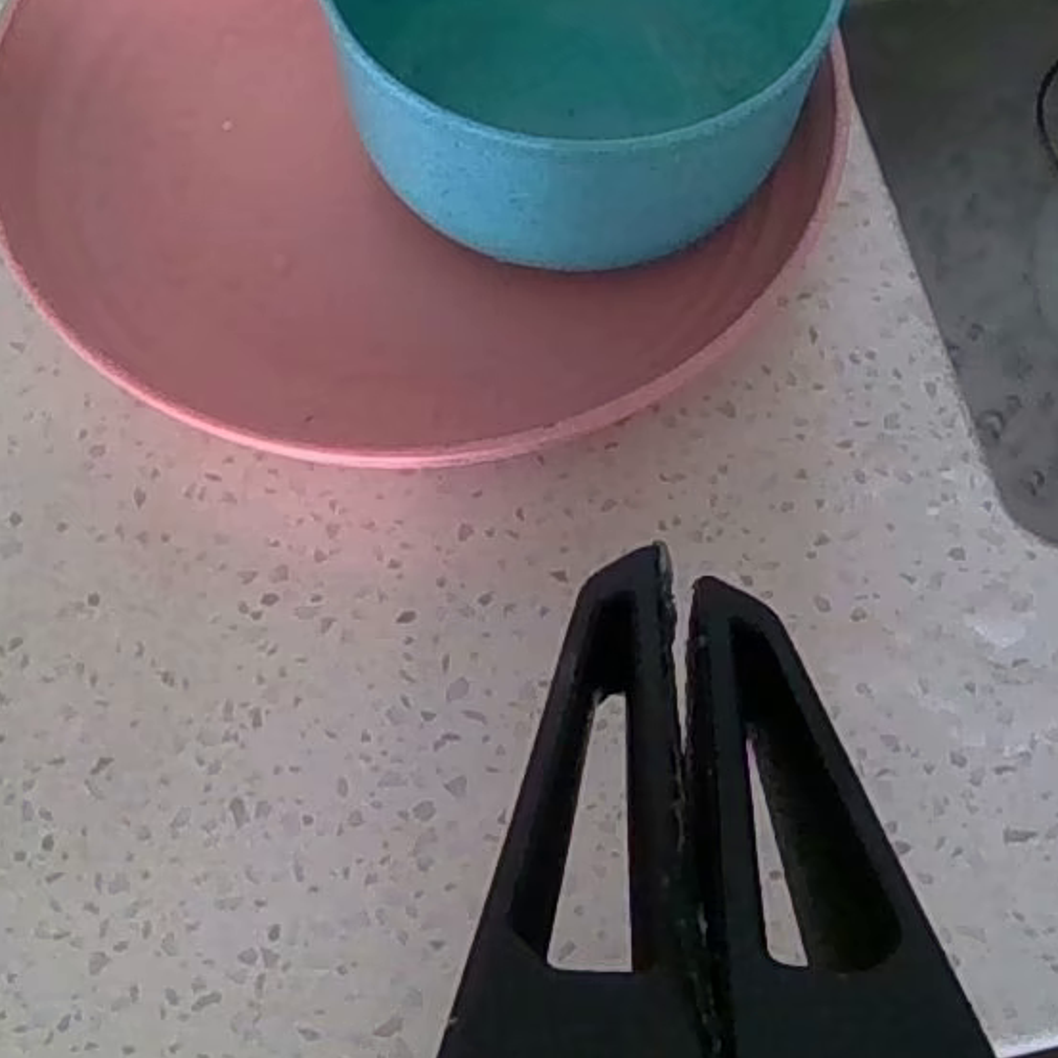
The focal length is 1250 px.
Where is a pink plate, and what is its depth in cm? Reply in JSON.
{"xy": [232, 270], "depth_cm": 29.3}
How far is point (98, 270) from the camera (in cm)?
28.1
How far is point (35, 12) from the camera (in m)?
0.29
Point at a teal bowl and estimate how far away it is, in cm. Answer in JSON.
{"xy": [573, 79], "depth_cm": 30.8}
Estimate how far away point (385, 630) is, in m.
0.28
